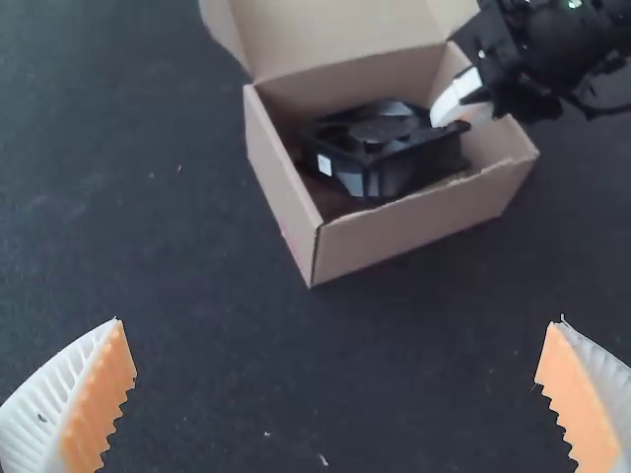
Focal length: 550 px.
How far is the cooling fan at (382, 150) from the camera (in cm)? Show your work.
Physical size ≈ 11.4 cm
Endpoints: (311, 171), (469, 126)
Size in the image = √((469 − 311)² + (171 − 126)²) = 164 px
Distance from the camera = focal length × physical size ÷ size in the image = 550 × 11.4 ÷ 164 = 38.2 cm
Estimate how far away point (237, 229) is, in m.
0.408
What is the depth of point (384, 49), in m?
0.390
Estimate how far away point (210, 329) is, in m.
0.368
